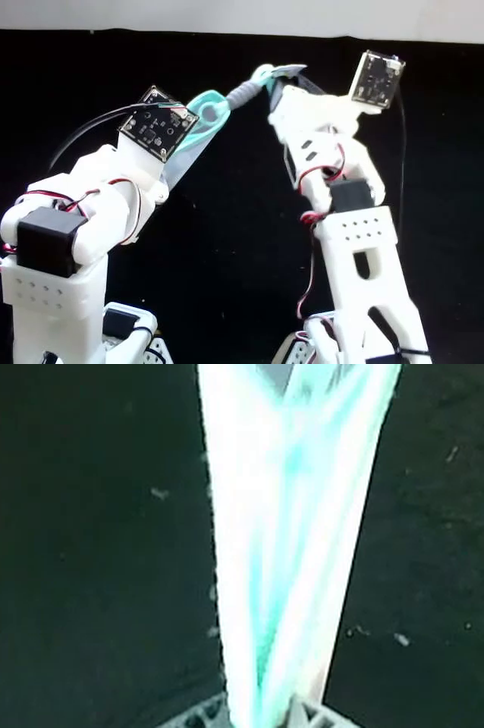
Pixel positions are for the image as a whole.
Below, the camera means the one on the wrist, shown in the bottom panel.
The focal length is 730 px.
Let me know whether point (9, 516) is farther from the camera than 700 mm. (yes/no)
No
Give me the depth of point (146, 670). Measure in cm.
~34.6 cm
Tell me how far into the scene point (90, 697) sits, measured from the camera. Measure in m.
~0.353 m
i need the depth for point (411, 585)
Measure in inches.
~12.4 in
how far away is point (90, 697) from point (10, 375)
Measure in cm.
~18.7 cm
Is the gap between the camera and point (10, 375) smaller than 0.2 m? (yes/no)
No
